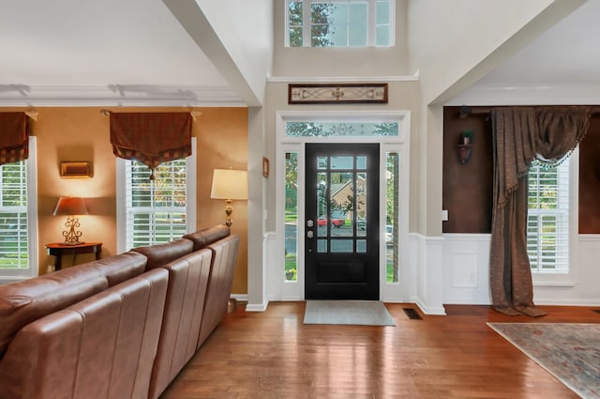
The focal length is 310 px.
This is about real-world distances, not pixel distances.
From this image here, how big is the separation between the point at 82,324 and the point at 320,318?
2556mm

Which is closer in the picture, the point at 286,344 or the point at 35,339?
the point at 35,339

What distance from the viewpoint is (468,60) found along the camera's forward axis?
105 inches

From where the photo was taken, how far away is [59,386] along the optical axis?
116 centimetres

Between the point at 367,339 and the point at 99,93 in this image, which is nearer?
the point at 367,339

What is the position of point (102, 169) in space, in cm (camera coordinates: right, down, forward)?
(-260, -39, 410)

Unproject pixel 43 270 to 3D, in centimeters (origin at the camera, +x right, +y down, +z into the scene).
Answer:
(-338, 94, 411)

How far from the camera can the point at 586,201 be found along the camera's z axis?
3.88 metres

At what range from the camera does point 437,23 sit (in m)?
3.34

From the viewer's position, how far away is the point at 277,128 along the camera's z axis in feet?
12.8

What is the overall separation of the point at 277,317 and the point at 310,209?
137cm

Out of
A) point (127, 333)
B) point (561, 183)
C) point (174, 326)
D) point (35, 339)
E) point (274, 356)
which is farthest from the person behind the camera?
point (561, 183)

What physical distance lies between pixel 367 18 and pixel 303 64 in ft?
3.63

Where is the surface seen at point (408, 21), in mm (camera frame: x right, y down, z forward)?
(1481, -2437, 4262)

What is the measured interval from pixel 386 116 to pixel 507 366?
282 cm

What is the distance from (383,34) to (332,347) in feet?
13.4

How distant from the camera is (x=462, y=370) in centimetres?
244

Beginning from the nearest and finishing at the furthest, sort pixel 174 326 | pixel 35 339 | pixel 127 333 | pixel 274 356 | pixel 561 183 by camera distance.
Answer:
1. pixel 35 339
2. pixel 127 333
3. pixel 174 326
4. pixel 274 356
5. pixel 561 183

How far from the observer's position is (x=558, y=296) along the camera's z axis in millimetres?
3875

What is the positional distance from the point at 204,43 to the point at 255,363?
7.96 ft

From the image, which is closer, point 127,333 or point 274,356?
point 127,333

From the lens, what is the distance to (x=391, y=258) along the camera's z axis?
4039 mm

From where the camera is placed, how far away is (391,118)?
3.96 metres
